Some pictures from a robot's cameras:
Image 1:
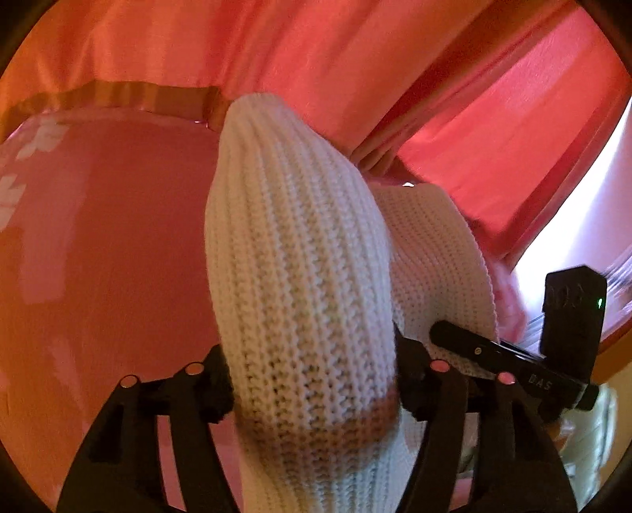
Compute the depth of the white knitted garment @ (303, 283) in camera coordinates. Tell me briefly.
85 millimetres from the camera.

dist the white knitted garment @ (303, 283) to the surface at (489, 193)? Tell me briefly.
757 millimetres or so.

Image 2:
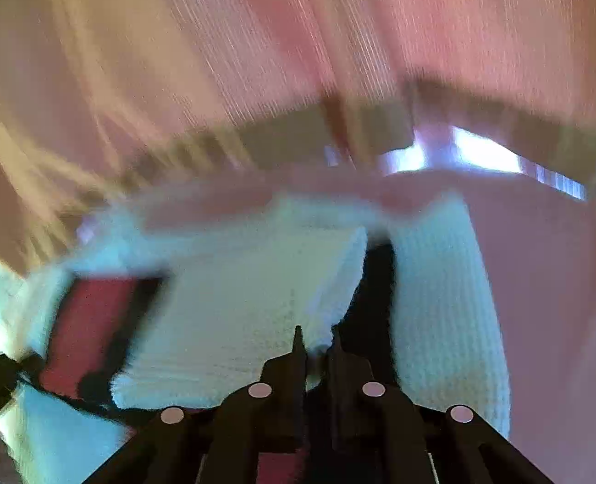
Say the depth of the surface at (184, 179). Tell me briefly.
It's about 337 millimetres away.

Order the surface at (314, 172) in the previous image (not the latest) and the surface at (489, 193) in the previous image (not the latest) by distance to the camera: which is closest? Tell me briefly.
The surface at (314, 172) in the previous image (not the latest) is the nearer one.

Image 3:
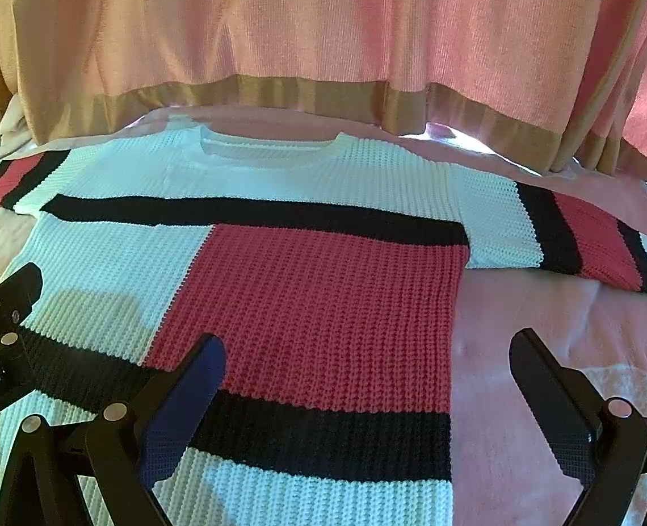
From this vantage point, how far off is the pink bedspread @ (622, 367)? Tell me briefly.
226 millimetres from the camera.

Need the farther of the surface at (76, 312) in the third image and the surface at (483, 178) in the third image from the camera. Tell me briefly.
The surface at (483, 178) in the third image is farther.

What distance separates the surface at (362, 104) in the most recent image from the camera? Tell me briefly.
Somewhere near 498 millimetres.

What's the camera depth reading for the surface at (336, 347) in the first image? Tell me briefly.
The camera is 80 millimetres from the surface at (336, 347) in the first image.

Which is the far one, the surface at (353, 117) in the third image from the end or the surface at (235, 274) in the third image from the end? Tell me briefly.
The surface at (353, 117) in the third image from the end is deeper.

